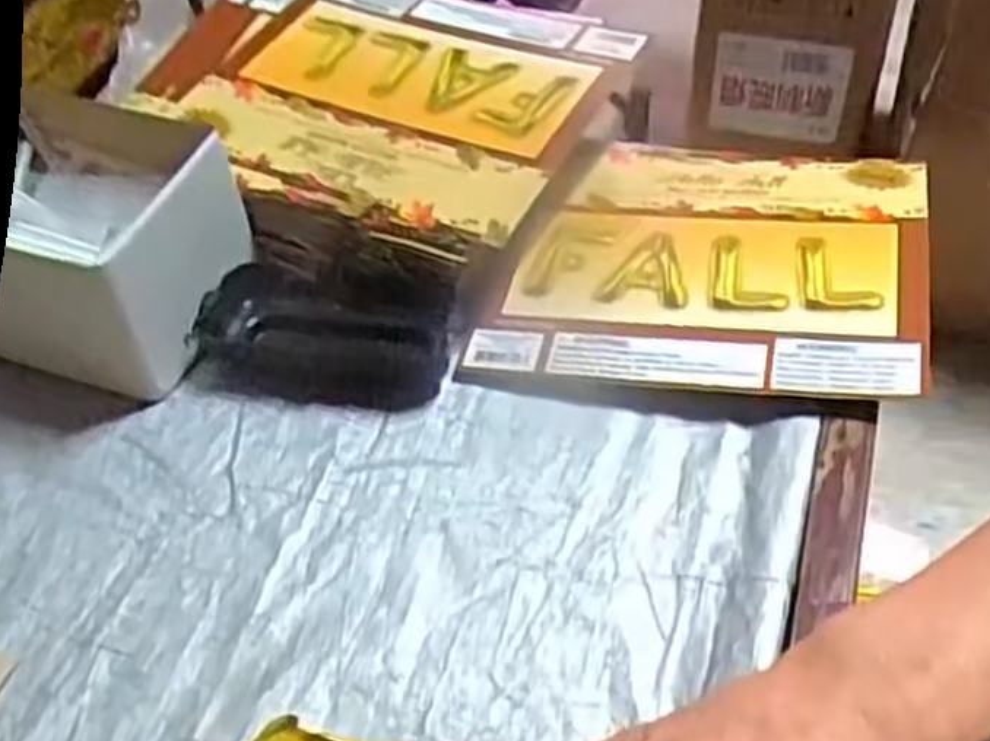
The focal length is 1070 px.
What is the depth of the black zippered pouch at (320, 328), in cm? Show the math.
Opposite edges: (193, 328), (449, 353)
True size ≈ 11.2 cm
Apparent size = √((449 − 193)² + (353 − 328)²) = 257 px
Depth = focal length × true size ÷ apparent size = 1070 × 11.2 ÷ 257 = 46.6 cm
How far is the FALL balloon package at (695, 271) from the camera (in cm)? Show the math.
Opposite edges: (485, 292), (929, 322)
True size ≈ 20.4 cm
Apparent size = √((929 − 485)² + (322 − 292)²) = 445 px
Depth = focal length × true size ÷ apparent size = 1070 × 20.4 ÷ 445 = 49.1 cm
